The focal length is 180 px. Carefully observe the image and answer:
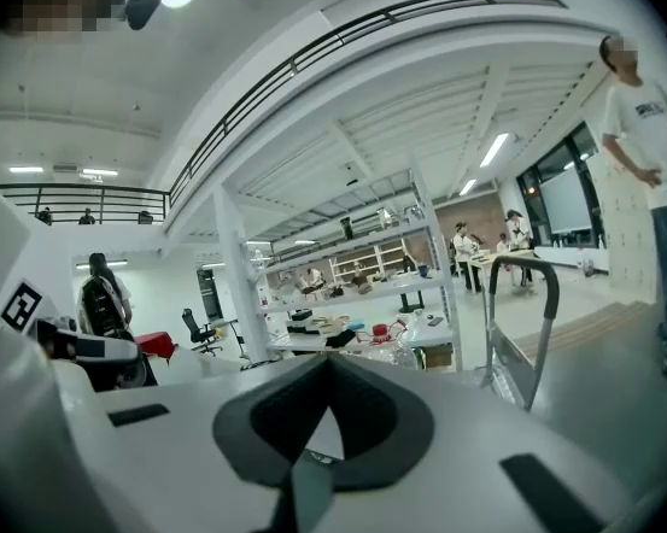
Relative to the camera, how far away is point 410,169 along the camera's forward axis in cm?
118.2

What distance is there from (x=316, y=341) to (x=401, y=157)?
3103mm

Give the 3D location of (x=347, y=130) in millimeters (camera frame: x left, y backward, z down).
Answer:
(-187, -1950, -1682)

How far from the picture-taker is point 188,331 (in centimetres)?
396.0

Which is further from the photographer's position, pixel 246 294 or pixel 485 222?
pixel 485 222

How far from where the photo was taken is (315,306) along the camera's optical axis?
1.581m

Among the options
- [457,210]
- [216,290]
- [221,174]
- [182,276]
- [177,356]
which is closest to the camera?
[221,174]

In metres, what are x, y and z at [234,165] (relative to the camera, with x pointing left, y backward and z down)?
(1.118, -1.757, -1.150)

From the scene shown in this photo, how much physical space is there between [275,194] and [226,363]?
116.51 inches

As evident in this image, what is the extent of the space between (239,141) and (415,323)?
262.6cm

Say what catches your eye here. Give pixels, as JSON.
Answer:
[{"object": "cart handle", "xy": [550, 292]}, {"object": "jug", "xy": [388, 351]}]

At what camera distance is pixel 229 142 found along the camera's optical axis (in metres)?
1.643

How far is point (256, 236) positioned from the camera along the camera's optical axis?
1940mm

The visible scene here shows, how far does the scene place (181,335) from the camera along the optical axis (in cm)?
376.8

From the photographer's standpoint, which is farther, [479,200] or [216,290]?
[216,290]

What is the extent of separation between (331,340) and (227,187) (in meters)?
2.181

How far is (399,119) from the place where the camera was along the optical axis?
1.858 m

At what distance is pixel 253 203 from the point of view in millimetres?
2977
